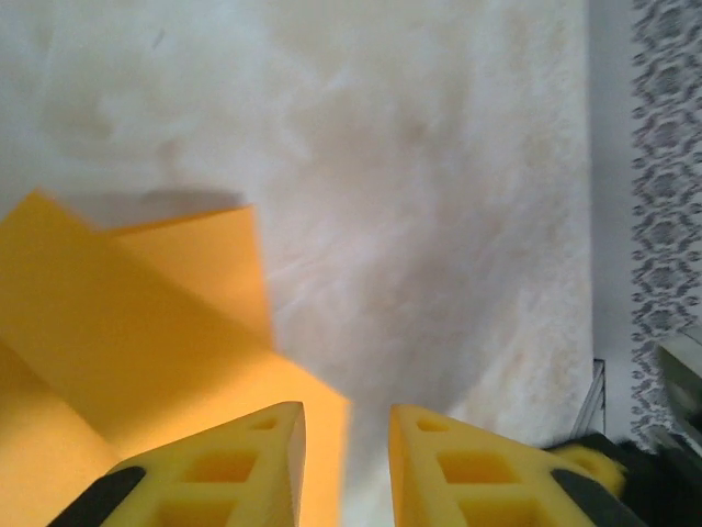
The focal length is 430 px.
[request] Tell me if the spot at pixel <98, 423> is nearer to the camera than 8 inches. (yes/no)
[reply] Yes.
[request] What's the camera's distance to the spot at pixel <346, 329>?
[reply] 7.0 inches.
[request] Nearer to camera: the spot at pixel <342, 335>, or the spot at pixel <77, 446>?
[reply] The spot at pixel <77, 446>.
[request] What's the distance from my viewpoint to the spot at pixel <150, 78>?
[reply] 4.4 inches.
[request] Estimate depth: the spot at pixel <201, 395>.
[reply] 4.9 inches.
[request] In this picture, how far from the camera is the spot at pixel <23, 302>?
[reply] 3.6 inches.
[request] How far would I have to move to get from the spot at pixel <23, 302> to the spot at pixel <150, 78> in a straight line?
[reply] 2.5 inches.
